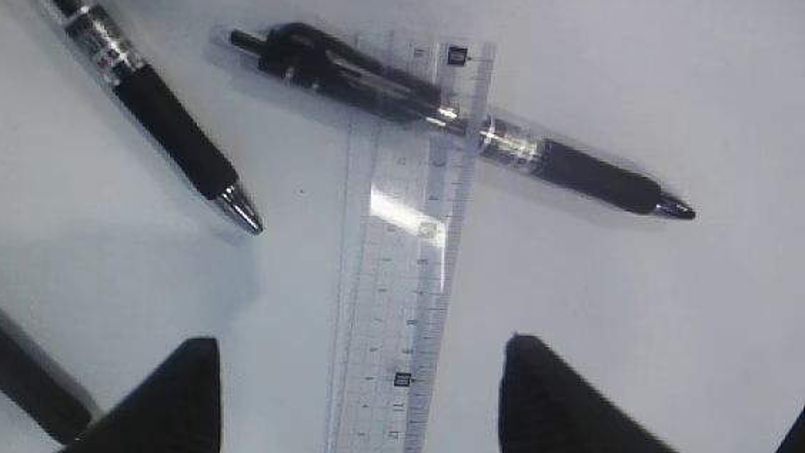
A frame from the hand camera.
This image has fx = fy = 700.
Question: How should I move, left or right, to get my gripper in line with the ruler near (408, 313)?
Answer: right

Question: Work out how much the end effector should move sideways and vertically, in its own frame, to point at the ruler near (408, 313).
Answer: 16 mm right and 36 mm down

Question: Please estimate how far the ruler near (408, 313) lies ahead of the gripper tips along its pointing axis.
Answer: 87 mm

